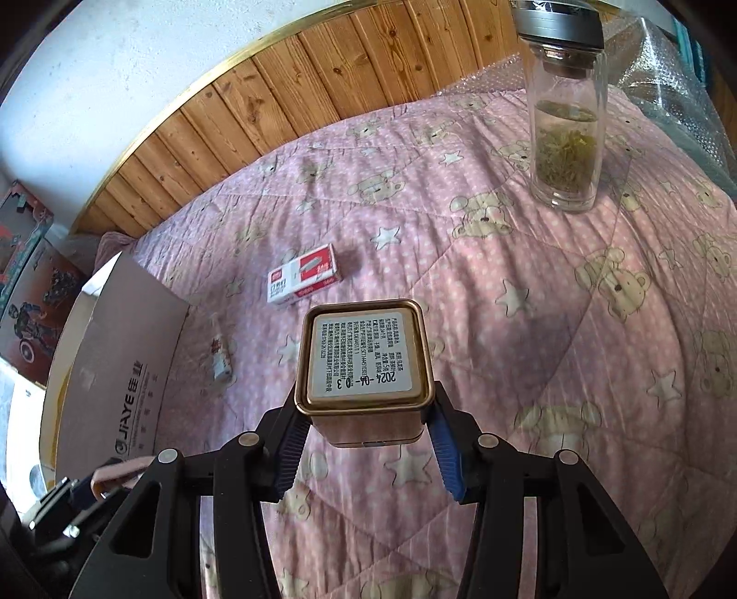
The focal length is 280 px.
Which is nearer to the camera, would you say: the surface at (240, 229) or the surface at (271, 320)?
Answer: The surface at (271, 320).
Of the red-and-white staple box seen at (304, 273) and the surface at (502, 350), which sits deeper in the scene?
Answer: The red-and-white staple box seen at (304, 273).
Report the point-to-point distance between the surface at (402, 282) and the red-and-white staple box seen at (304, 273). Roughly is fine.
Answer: Roughly 8 centimeters.
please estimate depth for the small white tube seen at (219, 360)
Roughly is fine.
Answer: Roughly 23 centimeters.
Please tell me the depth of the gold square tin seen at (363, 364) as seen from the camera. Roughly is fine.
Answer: Roughly 10 centimeters.
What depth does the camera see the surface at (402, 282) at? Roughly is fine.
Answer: Roughly 22 centimeters.
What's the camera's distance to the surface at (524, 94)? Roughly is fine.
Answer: Roughly 32 centimeters.
